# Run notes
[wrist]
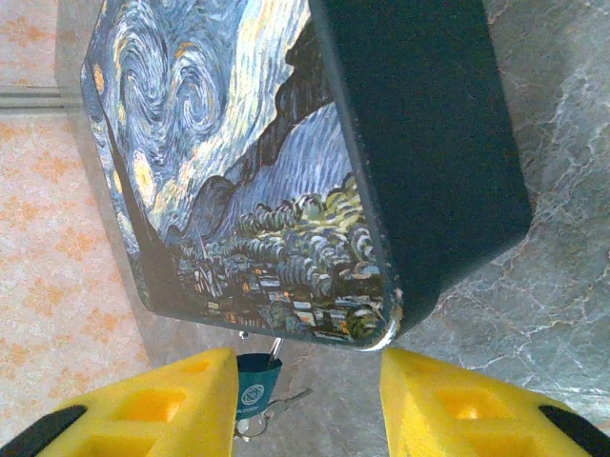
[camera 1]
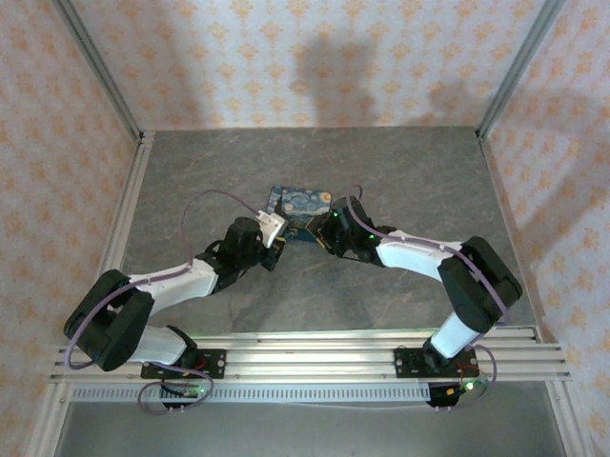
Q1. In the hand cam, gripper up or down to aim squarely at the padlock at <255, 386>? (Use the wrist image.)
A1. down

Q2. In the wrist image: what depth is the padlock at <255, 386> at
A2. 15.2cm

